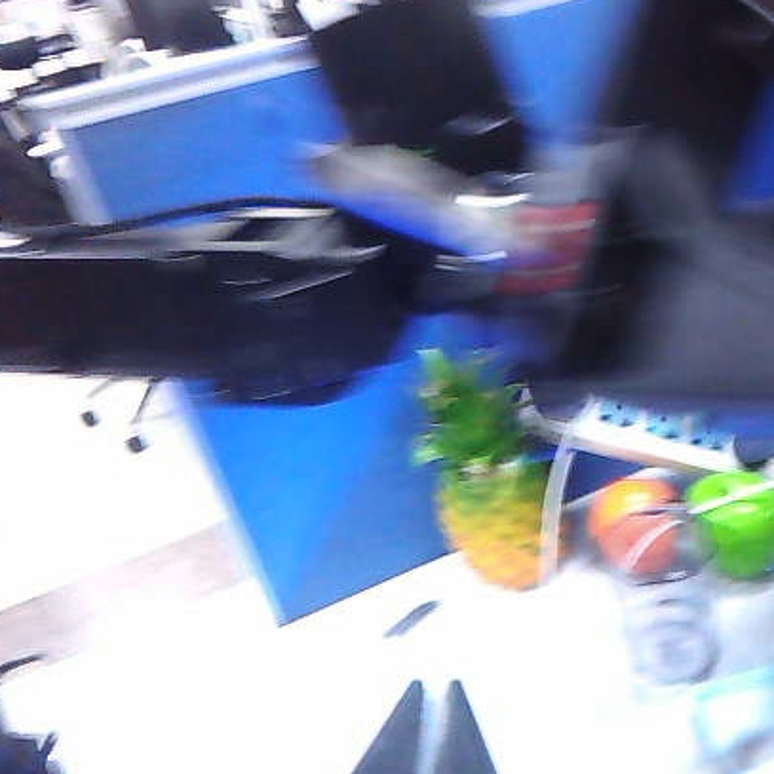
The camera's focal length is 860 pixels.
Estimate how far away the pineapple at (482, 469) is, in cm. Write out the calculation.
Actual size ≈ 8.5 cm
Endpoints: (439, 468), (545, 472)
Size in the image = √((545 − 439)² + (472 − 468)²) = 106 px
Distance from the camera = focal length × actual size ÷ size in the image = 860 × 8.5 ÷ 106 = 69.0 cm
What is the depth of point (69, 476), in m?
2.910
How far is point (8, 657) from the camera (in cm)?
212.4
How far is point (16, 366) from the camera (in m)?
0.316
